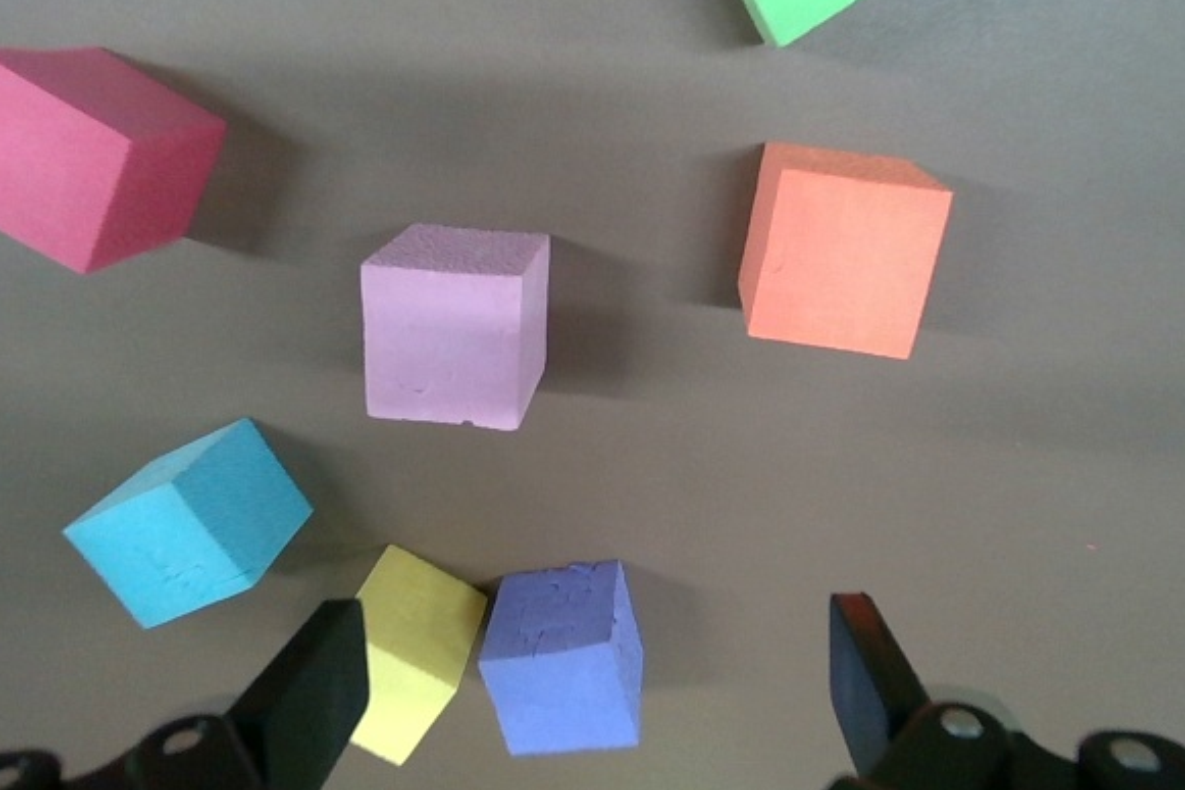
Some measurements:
- the purple block range from camera: 34.4 cm
- the purple block breadth: 8.1 cm
